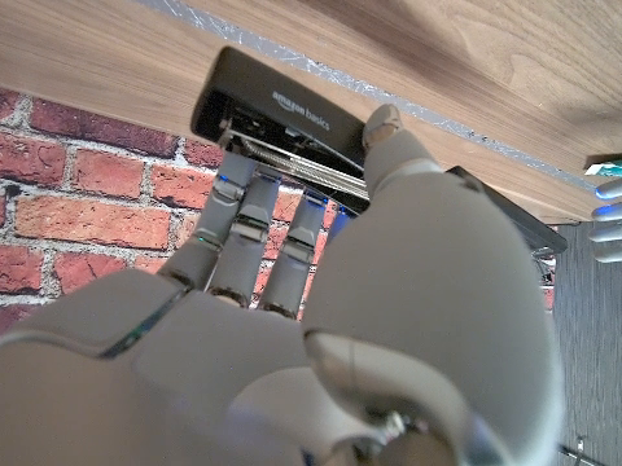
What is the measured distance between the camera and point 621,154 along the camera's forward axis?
400 mm

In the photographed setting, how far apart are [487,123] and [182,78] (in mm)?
354

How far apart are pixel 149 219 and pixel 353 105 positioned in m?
0.336

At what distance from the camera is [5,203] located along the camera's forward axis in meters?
0.365

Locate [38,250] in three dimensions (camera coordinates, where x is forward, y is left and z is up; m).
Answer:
(0.373, 0.368, -0.022)

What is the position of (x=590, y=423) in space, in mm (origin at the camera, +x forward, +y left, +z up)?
(1430, -1358, -864)

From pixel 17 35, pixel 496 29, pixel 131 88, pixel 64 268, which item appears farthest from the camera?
pixel 64 268

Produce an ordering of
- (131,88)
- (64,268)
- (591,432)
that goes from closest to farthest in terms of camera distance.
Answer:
(131,88) → (64,268) → (591,432)

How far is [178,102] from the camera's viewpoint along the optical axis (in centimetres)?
36.7

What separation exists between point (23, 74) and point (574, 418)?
7.465ft

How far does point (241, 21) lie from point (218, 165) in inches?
11.03

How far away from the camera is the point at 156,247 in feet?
1.444

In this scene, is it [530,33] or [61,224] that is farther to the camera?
[61,224]

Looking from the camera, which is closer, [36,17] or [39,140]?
[36,17]

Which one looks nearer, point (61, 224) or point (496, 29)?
point (496, 29)

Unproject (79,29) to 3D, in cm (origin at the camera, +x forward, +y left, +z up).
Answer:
(25.9, 21.0, 17.0)

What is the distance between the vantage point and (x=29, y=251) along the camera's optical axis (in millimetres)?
370

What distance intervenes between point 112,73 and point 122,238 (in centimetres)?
21.0

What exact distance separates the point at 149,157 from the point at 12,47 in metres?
0.178

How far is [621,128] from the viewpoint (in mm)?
341

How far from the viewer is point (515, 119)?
0.340 m

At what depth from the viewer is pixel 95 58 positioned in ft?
0.969

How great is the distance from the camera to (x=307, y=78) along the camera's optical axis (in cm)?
30.0
